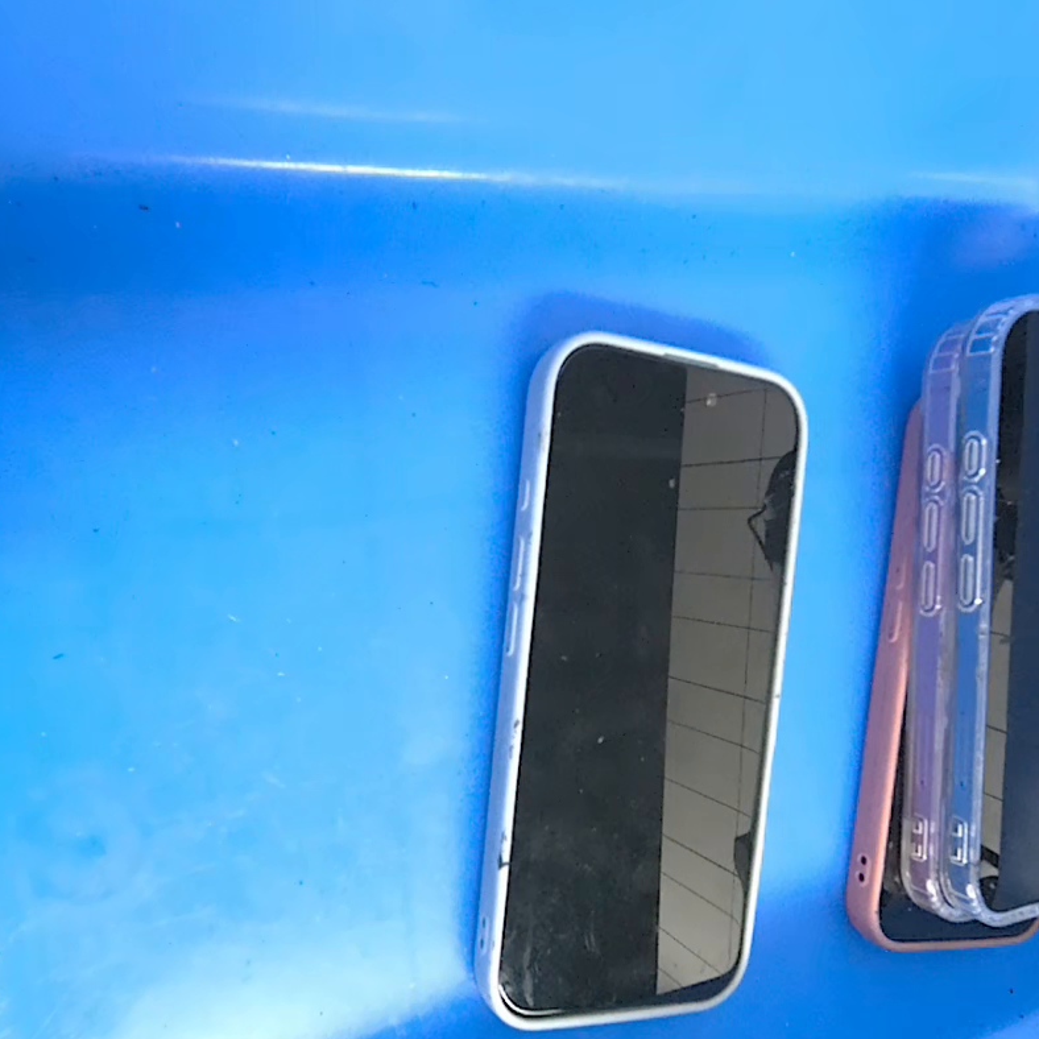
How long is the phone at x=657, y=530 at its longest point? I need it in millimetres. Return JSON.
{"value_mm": 156}

